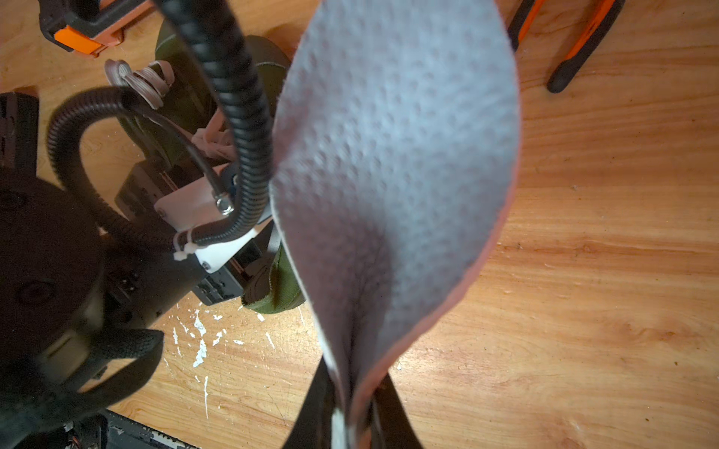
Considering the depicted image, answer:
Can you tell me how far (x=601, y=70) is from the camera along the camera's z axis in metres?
0.190

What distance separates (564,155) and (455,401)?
0.698ft

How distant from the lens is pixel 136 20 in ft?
1.221

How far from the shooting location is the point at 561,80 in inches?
7.42

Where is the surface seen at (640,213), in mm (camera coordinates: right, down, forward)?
(209, -4, 182)

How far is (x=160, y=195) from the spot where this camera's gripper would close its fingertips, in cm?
15.6

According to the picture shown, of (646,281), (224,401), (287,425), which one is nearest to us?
(646,281)

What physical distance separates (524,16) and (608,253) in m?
0.178

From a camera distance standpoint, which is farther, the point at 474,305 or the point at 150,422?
the point at 150,422

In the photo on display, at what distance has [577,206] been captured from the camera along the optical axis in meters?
0.194

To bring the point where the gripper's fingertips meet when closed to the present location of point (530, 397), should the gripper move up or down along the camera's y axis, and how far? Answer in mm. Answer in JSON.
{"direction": "down", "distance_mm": 84}

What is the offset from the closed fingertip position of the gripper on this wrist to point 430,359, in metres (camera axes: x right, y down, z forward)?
(0.072, 0.069, 0.135)

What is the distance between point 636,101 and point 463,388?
9.75 inches

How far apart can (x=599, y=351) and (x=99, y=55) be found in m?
0.715

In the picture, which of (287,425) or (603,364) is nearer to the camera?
(603,364)

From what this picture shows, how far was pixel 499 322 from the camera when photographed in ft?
0.695

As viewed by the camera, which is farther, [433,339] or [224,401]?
[224,401]

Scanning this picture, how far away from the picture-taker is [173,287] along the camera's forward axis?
16.5 centimetres

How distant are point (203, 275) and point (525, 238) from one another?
0.836 ft

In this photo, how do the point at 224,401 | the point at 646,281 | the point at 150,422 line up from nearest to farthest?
the point at 646,281
the point at 224,401
the point at 150,422

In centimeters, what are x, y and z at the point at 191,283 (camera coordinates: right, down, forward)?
(-11.4, 4.2, 17.9)

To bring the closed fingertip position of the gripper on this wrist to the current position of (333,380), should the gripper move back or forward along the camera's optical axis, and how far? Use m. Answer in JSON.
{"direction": "back", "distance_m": 0.020}

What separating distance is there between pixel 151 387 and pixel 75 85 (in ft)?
1.569

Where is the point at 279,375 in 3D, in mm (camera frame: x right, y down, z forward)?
(-82, 165, 286)

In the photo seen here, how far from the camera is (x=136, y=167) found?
0.162 m

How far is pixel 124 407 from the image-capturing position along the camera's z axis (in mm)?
379

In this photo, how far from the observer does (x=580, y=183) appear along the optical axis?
0.194 m
